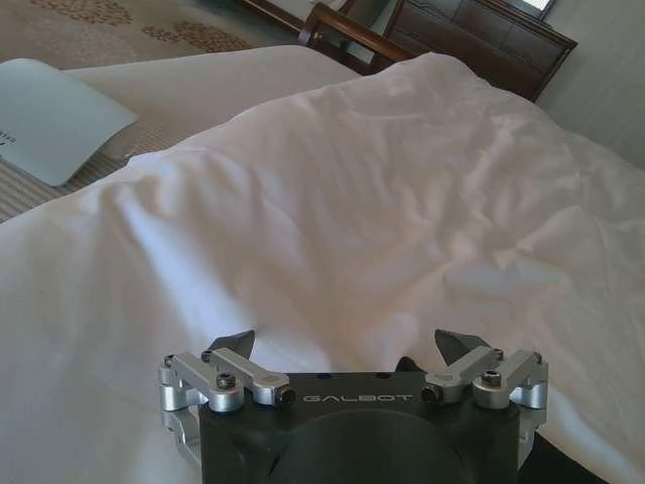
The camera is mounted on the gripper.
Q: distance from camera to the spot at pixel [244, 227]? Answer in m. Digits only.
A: 0.270
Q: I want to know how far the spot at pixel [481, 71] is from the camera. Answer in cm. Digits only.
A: 263.5
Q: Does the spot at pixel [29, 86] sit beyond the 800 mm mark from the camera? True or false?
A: false
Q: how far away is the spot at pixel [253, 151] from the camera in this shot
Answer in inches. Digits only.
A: 12.3
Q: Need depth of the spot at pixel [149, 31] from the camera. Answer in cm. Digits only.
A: 214.8
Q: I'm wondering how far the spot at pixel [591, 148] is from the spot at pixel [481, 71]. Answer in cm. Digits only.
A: 174.2
